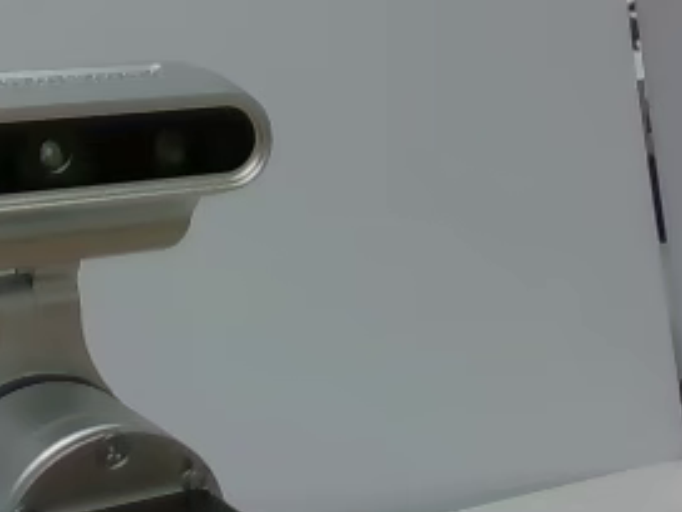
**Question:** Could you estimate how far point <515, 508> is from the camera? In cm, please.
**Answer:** 86.7 centimetres from the camera.

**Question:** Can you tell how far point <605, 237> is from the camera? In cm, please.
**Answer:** I'd say 89.7 centimetres.

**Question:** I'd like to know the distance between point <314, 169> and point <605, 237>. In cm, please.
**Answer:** approx 17.8 centimetres

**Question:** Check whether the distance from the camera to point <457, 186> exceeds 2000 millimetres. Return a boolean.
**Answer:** false

